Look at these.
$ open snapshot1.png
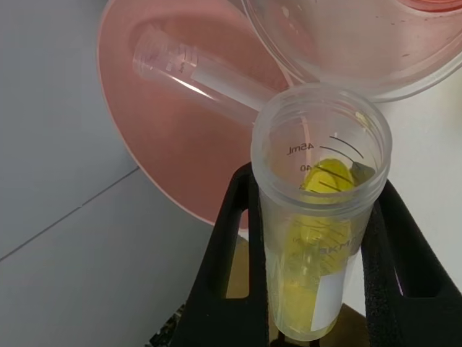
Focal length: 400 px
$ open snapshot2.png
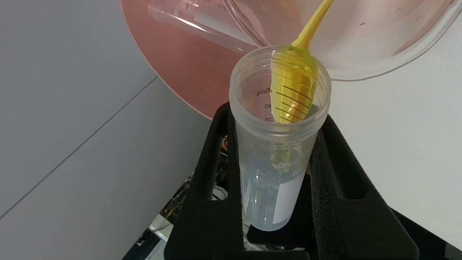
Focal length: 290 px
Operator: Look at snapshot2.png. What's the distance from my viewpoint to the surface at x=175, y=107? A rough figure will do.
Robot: 532 mm
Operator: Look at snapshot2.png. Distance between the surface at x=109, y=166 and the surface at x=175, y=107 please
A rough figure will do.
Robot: 151 mm
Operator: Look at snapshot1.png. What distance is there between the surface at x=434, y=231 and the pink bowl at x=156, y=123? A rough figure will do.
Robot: 206 mm
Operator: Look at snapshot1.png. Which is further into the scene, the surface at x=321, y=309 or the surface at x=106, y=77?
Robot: The surface at x=106, y=77
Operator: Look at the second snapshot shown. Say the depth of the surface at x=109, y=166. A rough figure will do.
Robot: 454 mm
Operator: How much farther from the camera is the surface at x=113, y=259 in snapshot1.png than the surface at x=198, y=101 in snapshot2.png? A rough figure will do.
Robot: 231 mm
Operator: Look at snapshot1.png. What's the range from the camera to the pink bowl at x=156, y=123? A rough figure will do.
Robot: 289 mm
